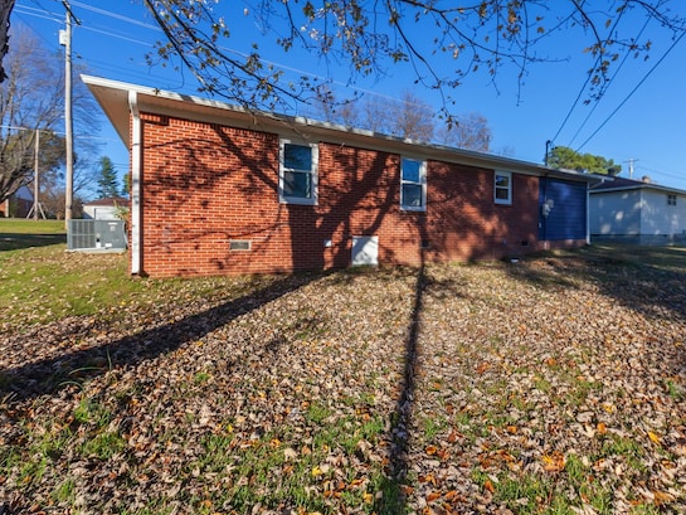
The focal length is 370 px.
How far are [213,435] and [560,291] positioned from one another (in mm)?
6978

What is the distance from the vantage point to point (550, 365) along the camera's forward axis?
406 cm

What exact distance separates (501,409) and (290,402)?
1.89m

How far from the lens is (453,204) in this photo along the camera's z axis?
11043 mm

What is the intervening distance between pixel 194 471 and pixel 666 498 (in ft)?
9.92

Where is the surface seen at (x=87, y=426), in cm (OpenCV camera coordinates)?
(-197, 130, 294)

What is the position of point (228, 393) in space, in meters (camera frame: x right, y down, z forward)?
(-1.06, 1.26, 3.50)

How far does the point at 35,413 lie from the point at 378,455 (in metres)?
2.72

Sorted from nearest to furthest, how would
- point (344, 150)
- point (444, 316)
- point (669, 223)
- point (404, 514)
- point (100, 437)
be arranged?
point (404, 514), point (100, 437), point (444, 316), point (344, 150), point (669, 223)

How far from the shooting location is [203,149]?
25.1ft

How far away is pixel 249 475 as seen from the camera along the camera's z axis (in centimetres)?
249

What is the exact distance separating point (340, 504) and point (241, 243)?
21.3 ft

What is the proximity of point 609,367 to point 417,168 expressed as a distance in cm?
754

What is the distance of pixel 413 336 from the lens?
16.3 feet

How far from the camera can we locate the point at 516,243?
1259cm

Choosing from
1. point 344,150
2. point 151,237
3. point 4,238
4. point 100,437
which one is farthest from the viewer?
point 4,238

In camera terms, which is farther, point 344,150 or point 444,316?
point 344,150

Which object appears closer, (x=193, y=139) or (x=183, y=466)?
(x=183, y=466)

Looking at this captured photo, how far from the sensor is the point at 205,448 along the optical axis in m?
2.75

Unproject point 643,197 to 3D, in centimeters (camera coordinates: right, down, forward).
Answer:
(1626, -328, 1948)

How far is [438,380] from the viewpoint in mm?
3766

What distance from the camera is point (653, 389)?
3506 mm

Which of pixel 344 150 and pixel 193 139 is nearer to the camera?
pixel 193 139
